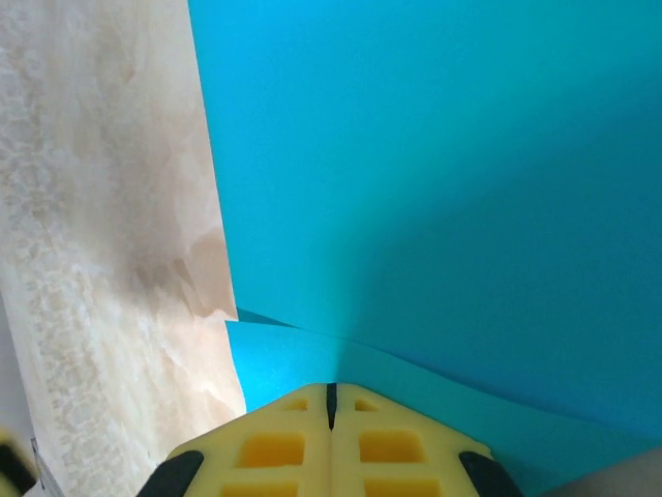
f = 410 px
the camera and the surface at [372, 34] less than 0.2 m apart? yes
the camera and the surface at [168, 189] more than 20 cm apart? no
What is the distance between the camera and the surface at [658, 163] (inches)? around 1.9 in
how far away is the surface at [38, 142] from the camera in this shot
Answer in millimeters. around 240 mm
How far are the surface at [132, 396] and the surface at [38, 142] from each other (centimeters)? around 16.1 cm
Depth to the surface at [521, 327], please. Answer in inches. around 2.5 in
